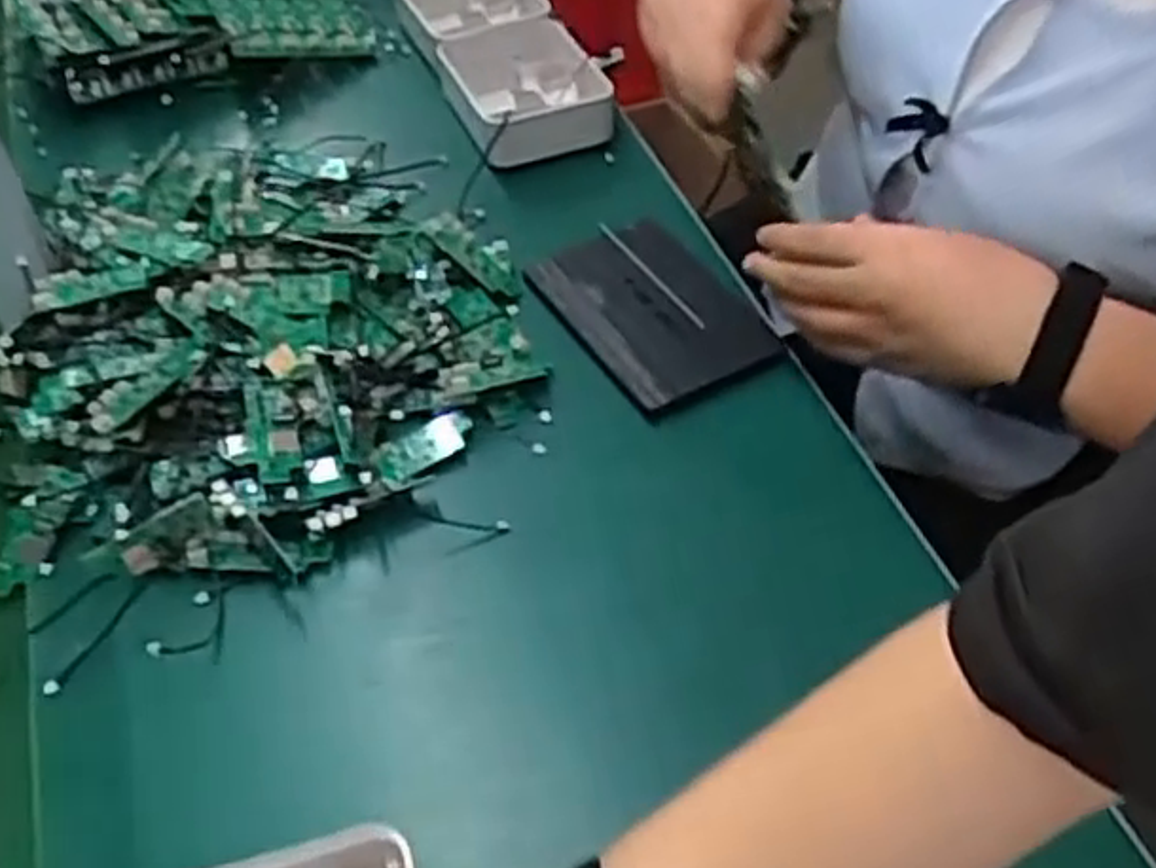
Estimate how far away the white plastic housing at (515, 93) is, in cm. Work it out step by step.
Edge pixels: (454, 110), (603, 73)
Real span ≈ 11.3 cm
Apparent span = √((603 - 454)² + (110 - 73)²) = 154 px
Focal length ≈ 1230 px
Distance = focal length × real span / apparent span = 1230 × 11.3 / 154 = 90.3 cm
